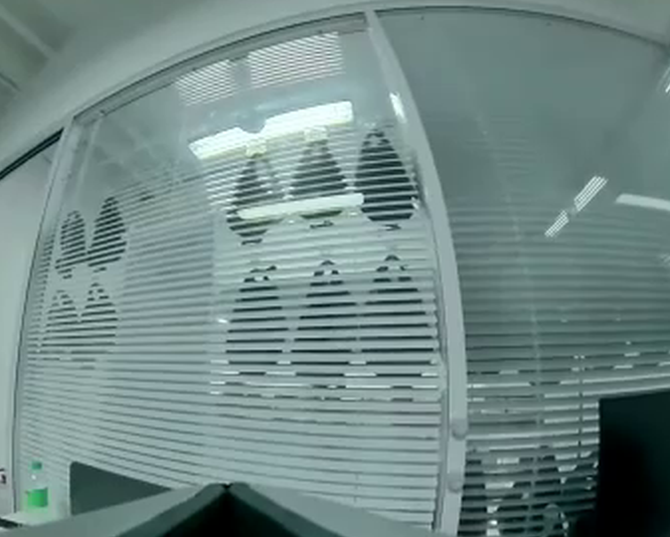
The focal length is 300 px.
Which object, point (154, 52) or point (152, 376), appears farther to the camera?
point (154, 52)

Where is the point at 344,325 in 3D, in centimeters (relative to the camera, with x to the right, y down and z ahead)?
(2.2, 11.2, 60.9)

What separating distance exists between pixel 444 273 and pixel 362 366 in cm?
23.2

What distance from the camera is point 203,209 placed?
2.428ft

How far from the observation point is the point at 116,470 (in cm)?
49.0

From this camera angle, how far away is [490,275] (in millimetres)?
599

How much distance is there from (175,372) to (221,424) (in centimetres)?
16.9

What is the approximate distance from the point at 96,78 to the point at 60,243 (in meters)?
0.845

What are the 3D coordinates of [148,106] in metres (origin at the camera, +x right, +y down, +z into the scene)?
(-0.620, -0.624, 0.911)

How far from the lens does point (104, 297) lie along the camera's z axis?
67.9 centimetres

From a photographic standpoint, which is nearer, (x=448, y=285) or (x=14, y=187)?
(x=448, y=285)

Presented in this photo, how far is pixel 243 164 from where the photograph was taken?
776 millimetres

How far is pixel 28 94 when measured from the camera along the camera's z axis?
1148 millimetres

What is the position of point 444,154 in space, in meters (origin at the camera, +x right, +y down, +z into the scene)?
(0.250, -0.256, 0.698)

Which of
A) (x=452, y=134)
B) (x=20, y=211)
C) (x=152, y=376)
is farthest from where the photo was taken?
(x=20, y=211)

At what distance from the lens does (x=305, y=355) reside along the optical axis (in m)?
0.593

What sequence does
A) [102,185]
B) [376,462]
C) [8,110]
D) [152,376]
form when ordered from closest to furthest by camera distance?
1. [376,462]
2. [152,376]
3. [102,185]
4. [8,110]

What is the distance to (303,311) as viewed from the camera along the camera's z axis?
62.8cm

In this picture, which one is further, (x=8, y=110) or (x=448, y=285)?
(x=8, y=110)

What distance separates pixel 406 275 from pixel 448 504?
42.7 cm

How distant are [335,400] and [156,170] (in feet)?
2.696

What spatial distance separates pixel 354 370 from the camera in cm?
57.3

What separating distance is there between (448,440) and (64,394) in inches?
38.31
